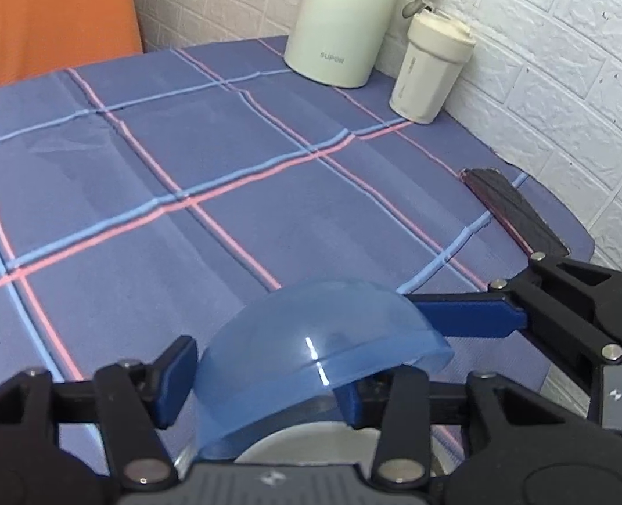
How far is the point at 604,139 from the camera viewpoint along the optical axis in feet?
1.469

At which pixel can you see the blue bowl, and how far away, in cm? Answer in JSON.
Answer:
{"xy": [315, 353], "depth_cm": 10.8}

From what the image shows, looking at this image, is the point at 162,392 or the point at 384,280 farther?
the point at 384,280

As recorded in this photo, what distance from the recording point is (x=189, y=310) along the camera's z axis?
26.0cm

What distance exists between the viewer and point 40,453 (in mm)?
54

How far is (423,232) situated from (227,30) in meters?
0.690

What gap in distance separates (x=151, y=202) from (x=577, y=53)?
1.706 ft

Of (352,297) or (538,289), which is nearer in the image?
(352,297)

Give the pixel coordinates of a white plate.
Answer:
(297, 451)

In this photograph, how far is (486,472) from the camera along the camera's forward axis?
58 millimetres

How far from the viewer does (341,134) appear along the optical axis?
0.467 metres

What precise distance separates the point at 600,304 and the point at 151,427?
142 millimetres

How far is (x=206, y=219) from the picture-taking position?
1.046 ft

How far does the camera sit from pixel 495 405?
7.9 centimetres

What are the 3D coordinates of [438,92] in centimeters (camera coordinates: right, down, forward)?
(16.9, -20.6, 51.7)

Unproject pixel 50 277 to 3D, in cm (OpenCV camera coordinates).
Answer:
(-16.7, 1.8, 24.2)

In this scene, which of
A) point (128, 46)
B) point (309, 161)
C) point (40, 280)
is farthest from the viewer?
point (128, 46)

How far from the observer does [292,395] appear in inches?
4.07

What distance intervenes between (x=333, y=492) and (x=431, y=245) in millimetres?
339
